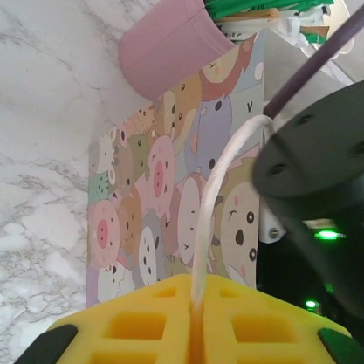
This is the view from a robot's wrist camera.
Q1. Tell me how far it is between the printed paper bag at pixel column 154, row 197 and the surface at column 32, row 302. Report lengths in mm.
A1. roughly 181 mm

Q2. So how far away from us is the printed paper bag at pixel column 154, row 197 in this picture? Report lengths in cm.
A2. roughly 25.2 cm

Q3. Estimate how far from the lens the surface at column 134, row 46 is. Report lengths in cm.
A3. roughly 40.5 cm

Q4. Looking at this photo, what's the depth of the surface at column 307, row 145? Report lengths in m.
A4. roughly 0.102 m

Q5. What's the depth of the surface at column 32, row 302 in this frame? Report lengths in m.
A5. roughly 0.332 m

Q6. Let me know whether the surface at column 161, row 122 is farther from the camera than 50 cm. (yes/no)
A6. no

